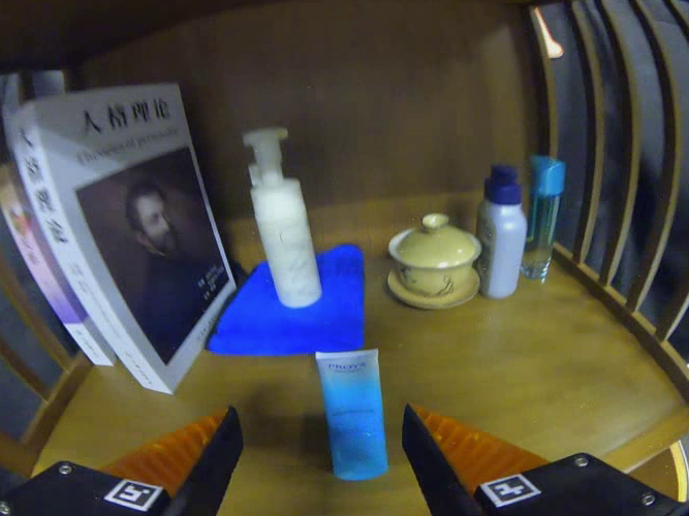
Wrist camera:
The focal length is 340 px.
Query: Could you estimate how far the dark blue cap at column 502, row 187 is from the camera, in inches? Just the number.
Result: 9.9
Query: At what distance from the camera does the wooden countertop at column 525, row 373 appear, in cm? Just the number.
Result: 21.7
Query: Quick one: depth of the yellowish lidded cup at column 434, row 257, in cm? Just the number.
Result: 27.2
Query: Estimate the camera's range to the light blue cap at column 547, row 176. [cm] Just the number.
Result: 26.3
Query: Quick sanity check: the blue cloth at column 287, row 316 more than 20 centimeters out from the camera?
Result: Yes.
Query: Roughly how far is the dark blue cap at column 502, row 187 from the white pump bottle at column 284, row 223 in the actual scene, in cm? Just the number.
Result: 18.2
